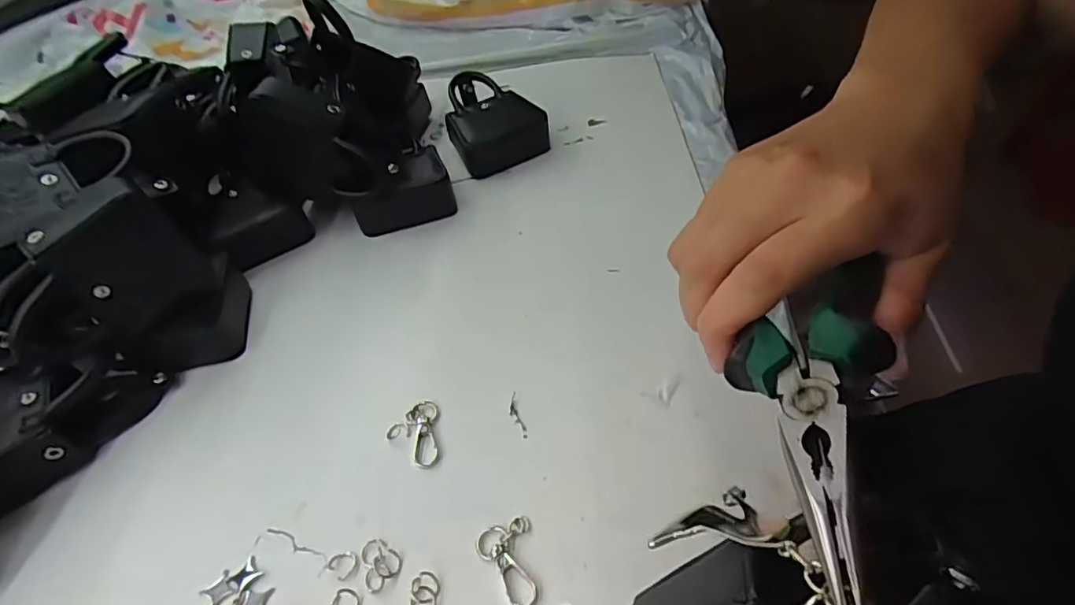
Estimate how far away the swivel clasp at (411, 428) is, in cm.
30.6
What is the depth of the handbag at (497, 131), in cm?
49.5
